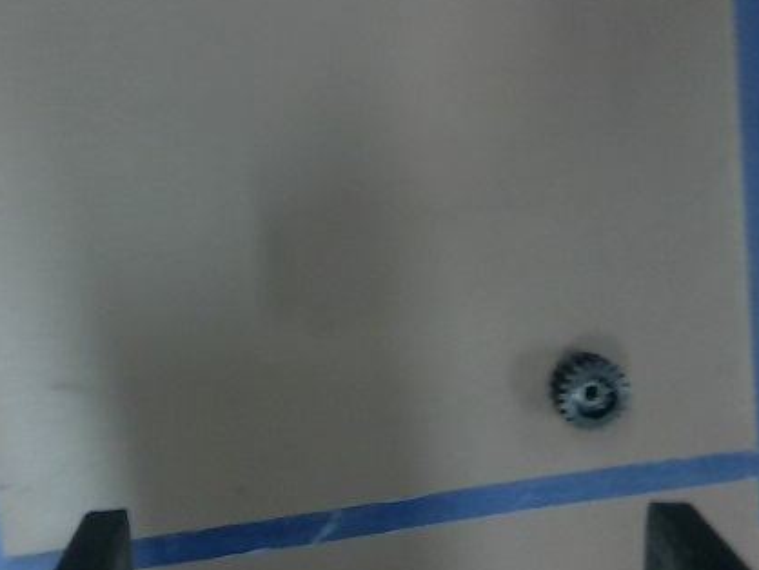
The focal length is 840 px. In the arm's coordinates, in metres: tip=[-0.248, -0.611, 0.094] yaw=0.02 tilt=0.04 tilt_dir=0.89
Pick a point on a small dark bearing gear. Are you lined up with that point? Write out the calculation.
Small dark bearing gear: at (589, 383)
Going straight down, the gripper lands at: (352, 387)
Error right in the image ≈ 0.071 m
Error up in the image ≈ 0.000 m
Image right, in the arm's axes = (cos(yaw), sin(yaw)) = (cos(0.02), sin(0.02)) = (1.000, 0.020)
Image up, in the arm's axes = (-sin(yaw), cos(yaw)) = (-0.020, 1.000)
Move = error right × image right + error up × image up = 0.071 × (1.000, 0.020) + 0.000 × (-0.020, 1.000) = (0.071, 0.001) m
Target = tip + move = (-0.248, -0.611) + (0.071, 0.001) = (-0.177, -0.610) m
Length of the move = √(0.071² + 0.001²) = 0.071 m
Lined up (within 0.02 m)? 0.071 ≥ 0.02, so no
